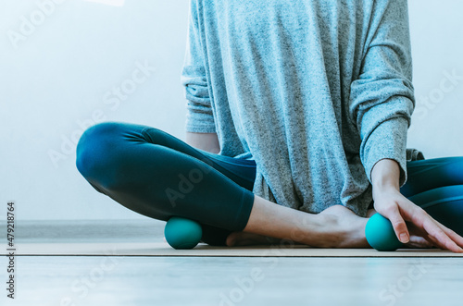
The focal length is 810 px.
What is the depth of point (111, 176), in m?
1.359
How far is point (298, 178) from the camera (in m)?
1.547
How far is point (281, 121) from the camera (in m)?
1.587
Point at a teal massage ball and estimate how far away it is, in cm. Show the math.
Position in the image: (381, 234)
Edges: (369, 218), (394, 250)
Size in pixels = √((394 - 369)² + (250 - 218)²) = 41 px
True size ≈ 6.5 cm
Depth = focal length × true size / size in pixels = 810 × 6.5 / 41 = 128.4 cm
